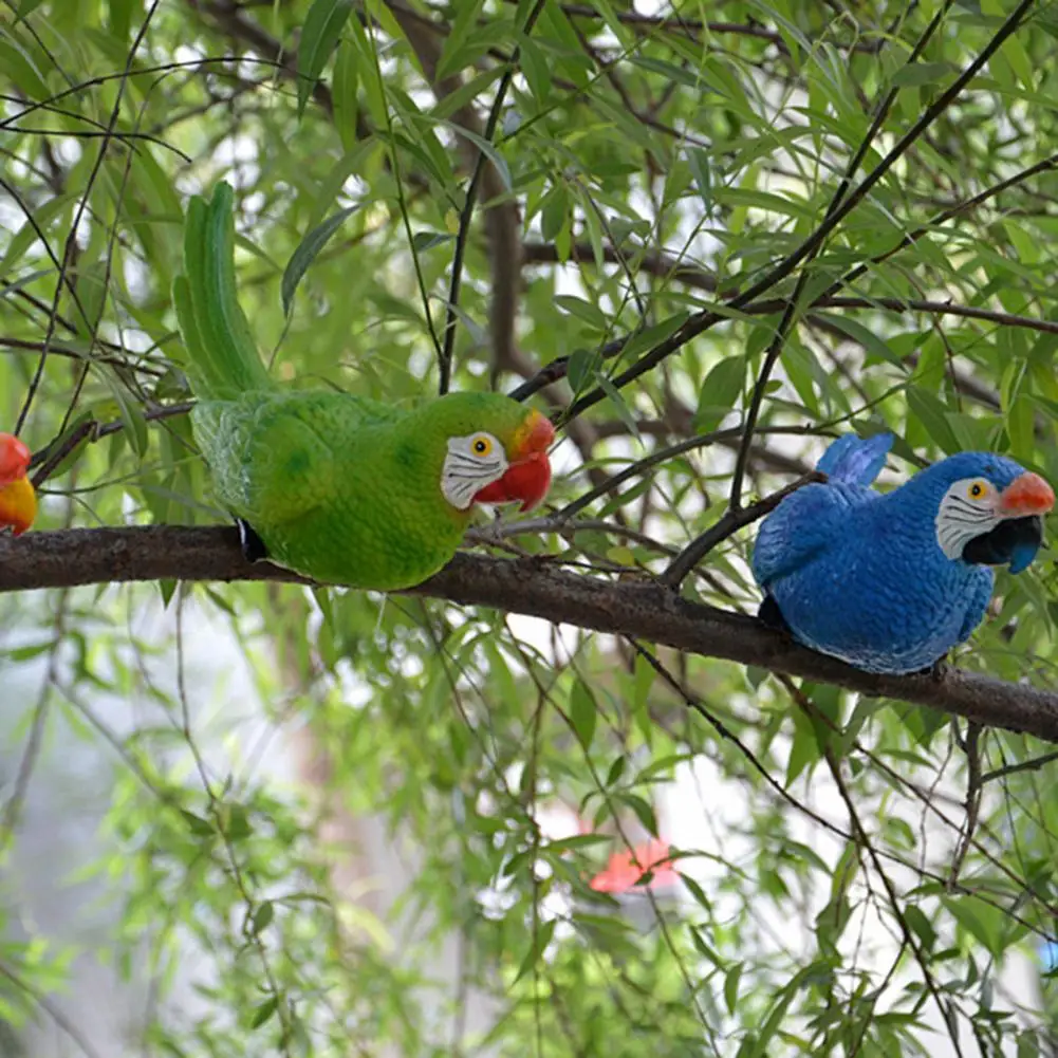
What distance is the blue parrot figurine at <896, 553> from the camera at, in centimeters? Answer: About 123.6 cm
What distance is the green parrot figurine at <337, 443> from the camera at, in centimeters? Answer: About 121.6 cm
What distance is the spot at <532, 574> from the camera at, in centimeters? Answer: About 128.0 cm
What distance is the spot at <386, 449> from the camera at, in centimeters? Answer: About 119.5 cm
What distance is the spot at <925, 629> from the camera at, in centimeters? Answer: About 122.9 cm
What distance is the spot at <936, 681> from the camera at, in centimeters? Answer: About 130.7 cm
